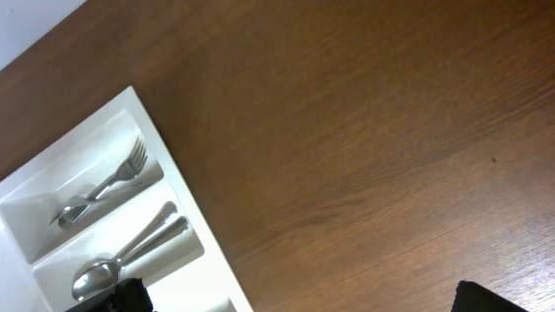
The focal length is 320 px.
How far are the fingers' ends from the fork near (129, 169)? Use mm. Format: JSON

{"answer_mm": 408}

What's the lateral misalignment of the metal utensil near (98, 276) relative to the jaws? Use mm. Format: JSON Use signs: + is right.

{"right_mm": -273}

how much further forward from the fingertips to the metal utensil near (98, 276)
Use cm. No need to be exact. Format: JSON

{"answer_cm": 27}

